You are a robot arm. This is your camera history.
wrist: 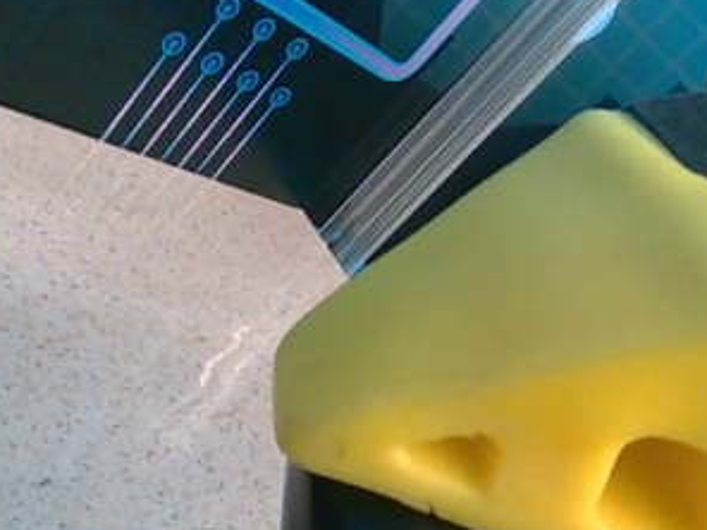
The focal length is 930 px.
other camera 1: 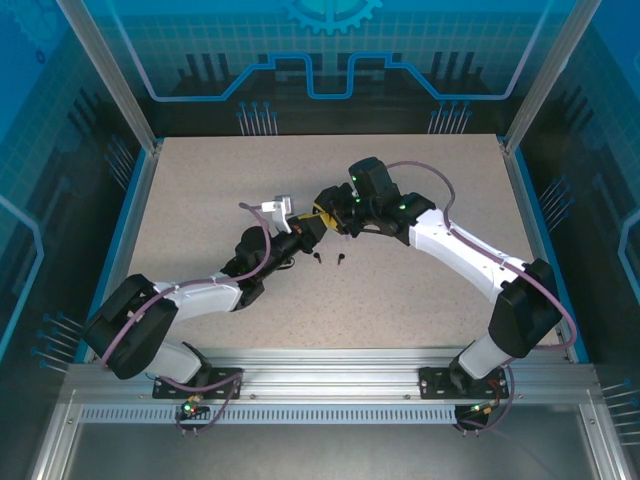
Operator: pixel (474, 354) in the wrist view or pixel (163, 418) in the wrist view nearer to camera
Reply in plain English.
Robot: Between pixel (474, 354) in the wrist view and pixel (163, 418) in the wrist view, the one closer to the camera is pixel (474, 354) in the wrist view.
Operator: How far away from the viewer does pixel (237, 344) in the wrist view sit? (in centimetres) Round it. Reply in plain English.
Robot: The depth at pixel (237, 344) in the wrist view is 58 cm.
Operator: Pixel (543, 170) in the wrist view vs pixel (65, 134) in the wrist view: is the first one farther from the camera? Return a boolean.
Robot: False
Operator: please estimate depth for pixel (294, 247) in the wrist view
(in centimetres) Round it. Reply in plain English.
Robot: The picture puts pixel (294, 247) in the wrist view at a depth of 77 cm.
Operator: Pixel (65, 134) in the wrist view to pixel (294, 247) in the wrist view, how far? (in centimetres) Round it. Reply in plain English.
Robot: Going straight from pixel (65, 134) in the wrist view to pixel (294, 247) in the wrist view covers 21 cm.
